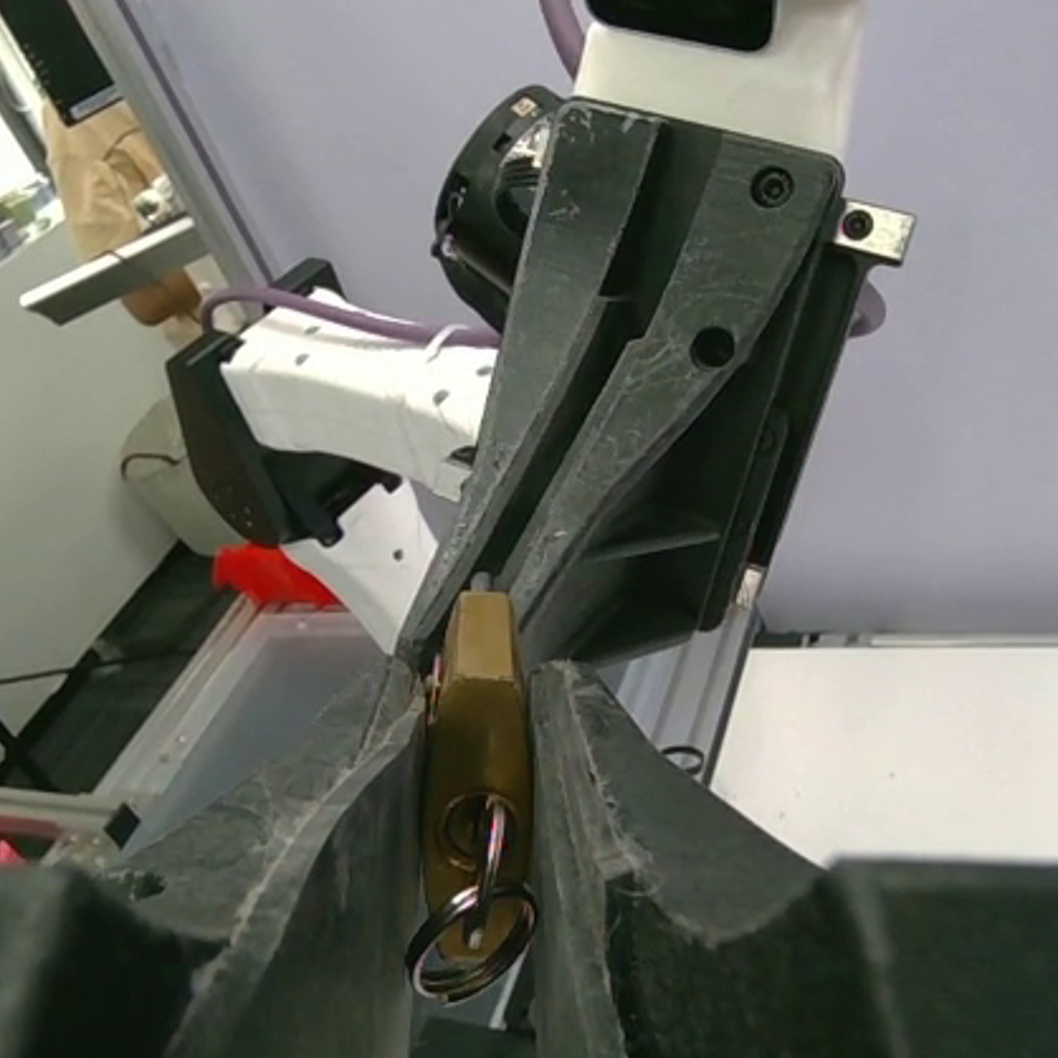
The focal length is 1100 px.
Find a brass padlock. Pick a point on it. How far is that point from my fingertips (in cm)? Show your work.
Where the fingertips would meet: pixel (479, 668), depth ≈ 14.9 cm
Brass padlock: pixel (474, 704), depth ≈ 11.7 cm
Ahead = object depth − fingertip depth = 11.7 − 14.9 = -3.2 cm
Right of the fingertips ≈ 0.0 cm
Down from the fingertips ≈ 0.0 cm
Total distance = √(ahead² + right² + down²) = √((-3.2)² + 0.0² + 0.0²) = 3.2 cm
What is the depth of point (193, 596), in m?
2.774
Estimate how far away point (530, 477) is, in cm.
19.4
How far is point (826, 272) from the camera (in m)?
0.220
